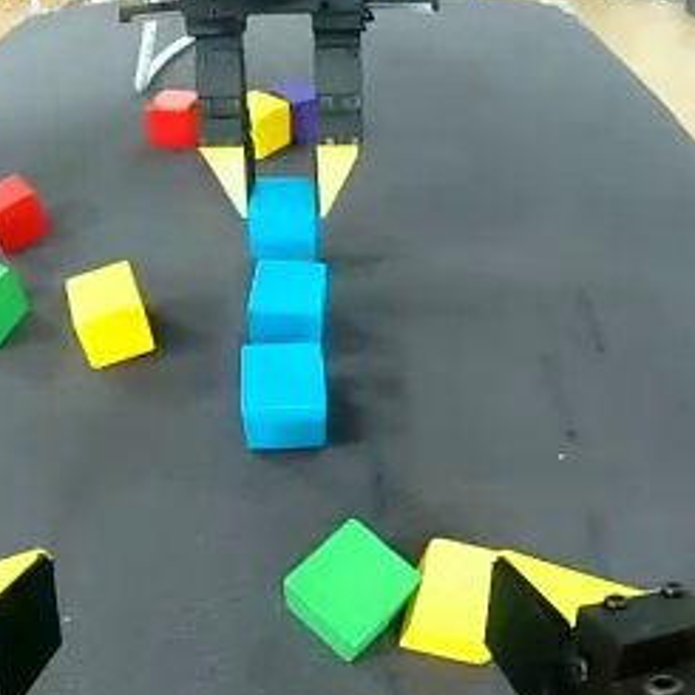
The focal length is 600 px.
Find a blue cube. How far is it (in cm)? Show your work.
Pixel: (285, 373)
Edge pixels: (283, 344), (283, 449)
Size in the image = 449 − 344 = 105 px
Actual size ≈ 3.9 cm
Distance = focal length × actual size / size in the image = 600 × 3.9 / 105 = 22.3 cm
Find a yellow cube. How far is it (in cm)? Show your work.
Pixel: (114, 330)
Edge pixels: (93, 270), (123, 359)
Size in the image = √((123 − 93)² + (359 − 270)²) = 94 px
Actual size ≈ 4.1 cm
Distance = focal length × actual size / size in the image = 600 × 4.1 / 94 = 26.2 cm
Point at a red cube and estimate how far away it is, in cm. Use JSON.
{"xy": [12, 214], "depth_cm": 29.9}
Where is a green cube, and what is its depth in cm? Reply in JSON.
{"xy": [347, 591], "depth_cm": 16.5}
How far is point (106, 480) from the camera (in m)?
0.222
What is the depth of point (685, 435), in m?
0.225
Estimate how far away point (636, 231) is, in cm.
31.5
